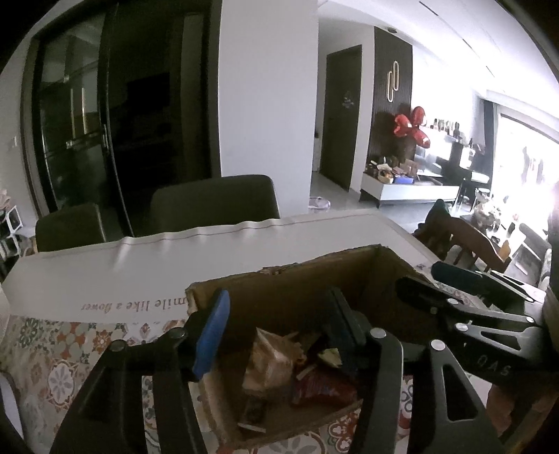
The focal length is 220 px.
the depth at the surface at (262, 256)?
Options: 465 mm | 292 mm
465 mm
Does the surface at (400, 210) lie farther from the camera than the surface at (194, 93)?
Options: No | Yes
Yes
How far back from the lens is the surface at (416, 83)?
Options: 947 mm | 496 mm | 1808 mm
1808 mm
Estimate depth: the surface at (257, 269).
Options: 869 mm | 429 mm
429 mm
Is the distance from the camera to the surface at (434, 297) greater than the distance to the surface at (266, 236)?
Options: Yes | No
No
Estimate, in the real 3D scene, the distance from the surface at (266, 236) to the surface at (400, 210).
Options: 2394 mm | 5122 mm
2394 mm
